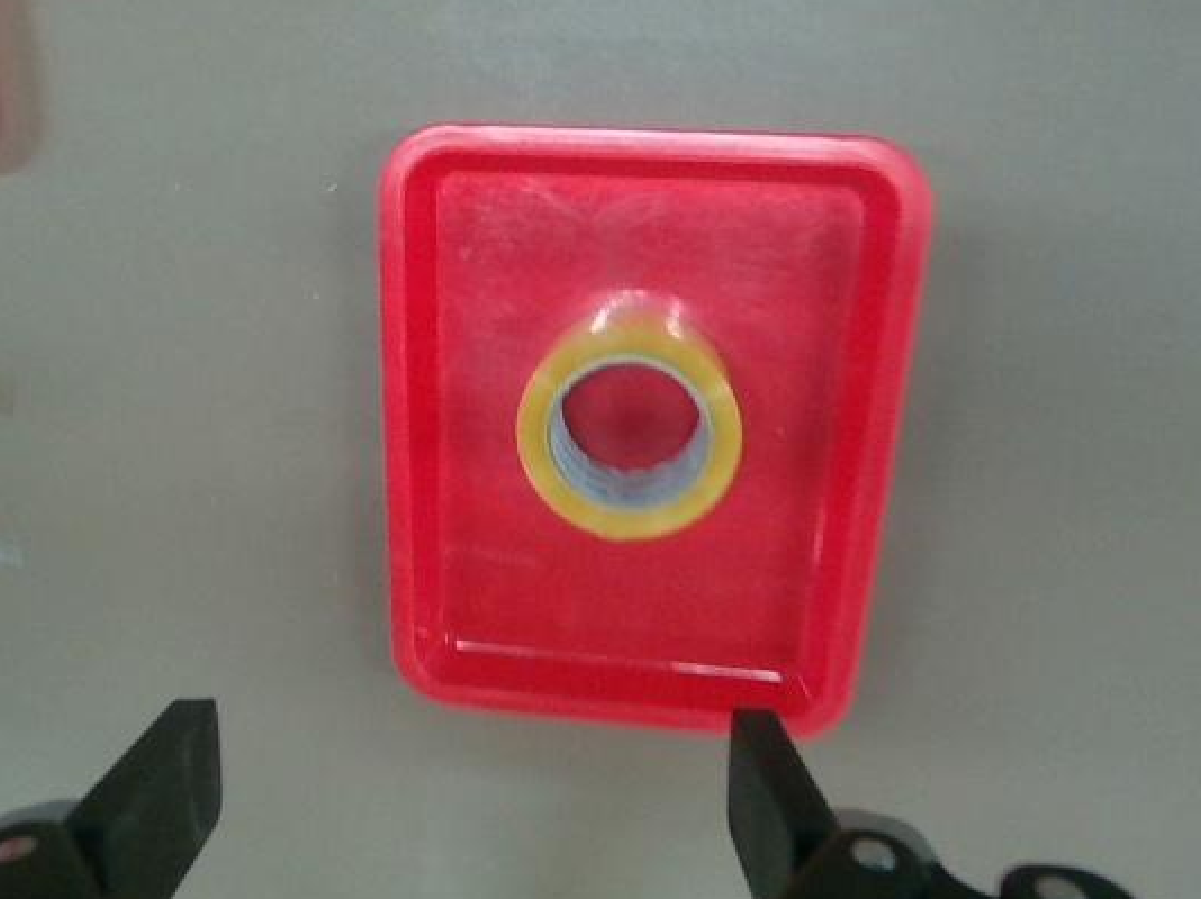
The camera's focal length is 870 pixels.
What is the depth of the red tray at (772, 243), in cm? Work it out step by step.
Physical size ~ 32.7 cm
Edge pixels: (639, 722), (657, 134)
Apparent size = sqrt((657 - 639)**2 + (722 - 134)**2) = 588 px
Distance = focal length * physical size / apparent size = 870 * 32.7 / 588 = 48.4 cm
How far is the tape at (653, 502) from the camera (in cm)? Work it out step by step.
Physical size ~ 11.6 cm
Edge pixels: (570, 330), (690, 525)
Apparent size = sqrt((690 - 570)**2 + (525 - 330)**2) = 229 px
Distance = focal length * physical size / apparent size = 870 * 11.6 / 229 = 44.1 cm
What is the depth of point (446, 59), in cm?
43.6
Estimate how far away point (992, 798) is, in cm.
52.6
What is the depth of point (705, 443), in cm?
44.1
